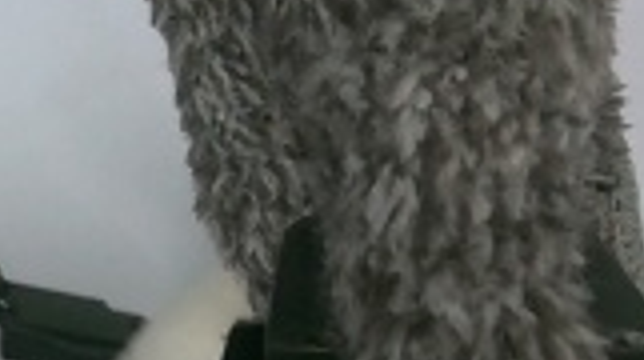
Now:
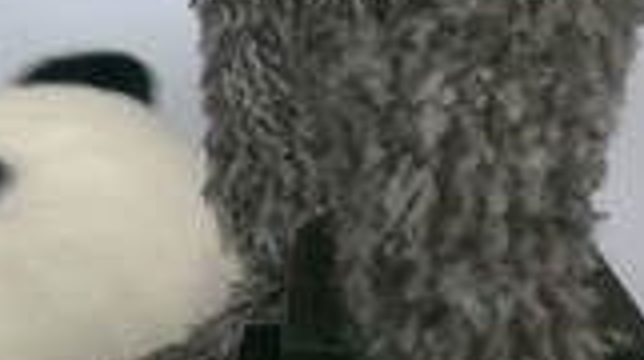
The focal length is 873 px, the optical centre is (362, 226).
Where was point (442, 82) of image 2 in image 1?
moved
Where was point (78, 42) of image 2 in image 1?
hidden
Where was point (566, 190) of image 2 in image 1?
on the gripper
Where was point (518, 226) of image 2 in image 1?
moved
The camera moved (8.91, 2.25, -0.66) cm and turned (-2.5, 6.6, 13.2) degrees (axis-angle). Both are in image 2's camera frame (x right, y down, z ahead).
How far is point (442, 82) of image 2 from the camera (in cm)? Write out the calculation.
Same point in image 1: it moved, so can't triangulate
Depth by eye ≈ 7.5 cm
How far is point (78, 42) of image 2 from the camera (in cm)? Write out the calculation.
Same point in image 1: hidden, so can't triangulate
Depth by eye ≈ 28.7 cm
